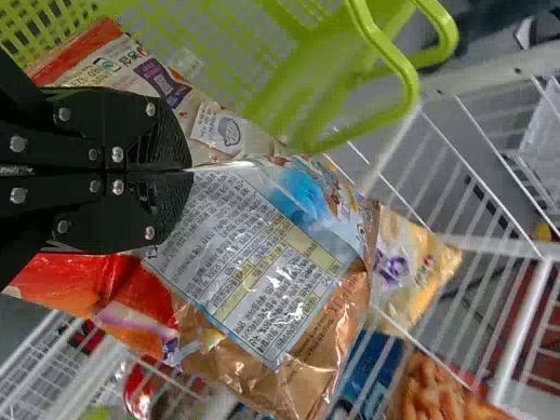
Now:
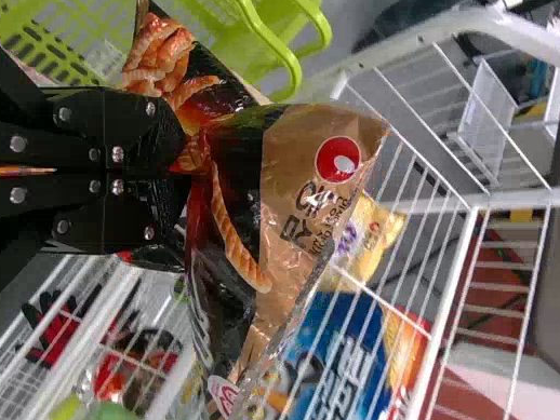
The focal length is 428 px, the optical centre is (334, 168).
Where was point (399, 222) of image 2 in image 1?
[456, 259]
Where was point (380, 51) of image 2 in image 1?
[463, 78]
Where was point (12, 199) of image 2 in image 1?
on the gripper
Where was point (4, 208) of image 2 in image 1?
on the gripper
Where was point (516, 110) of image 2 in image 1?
out of view
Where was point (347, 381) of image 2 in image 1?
out of view
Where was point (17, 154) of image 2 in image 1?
on the gripper
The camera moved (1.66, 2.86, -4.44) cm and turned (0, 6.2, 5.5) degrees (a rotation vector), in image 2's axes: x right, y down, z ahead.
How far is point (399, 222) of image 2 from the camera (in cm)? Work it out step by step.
Same point in image 1: (456, 259)
Lens distortion: small
Without the rotation = (456, 259) rotated by (0, -6.2, -5.5) degrees = (415, 247)
Disparity in y = 247 - 222 = 25 px
Pixels from centre = 247 - 168 = 79 px
Depth = (focal length * move down - pixels from centre * move ahead) / disparity = (428 * 2.86 - 79 * (-4.44)) / 25 = (1224.08 - (-350.76)) / 25 = 1574.84 / 25 = 63.0 cm
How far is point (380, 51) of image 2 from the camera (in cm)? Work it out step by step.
Same point in image 1: (463, 78)
Lens distortion: small
Without the rotation = (463, 78) rotated by (0, -6.2, -5.5) degrees = (405, 71)
Disparity in x = 405 - 380 = 25 px
Pixels from centre = 405 - 334 = 71 px
Depth = (focal length * move right - pixels from centre * move ahead) / disparity = (428 * 1.66 - 71 * (-4.44)) / 25 = (710.48 - (-315.24)) / 25 = 1025.72 / 25 = 41.0 cm
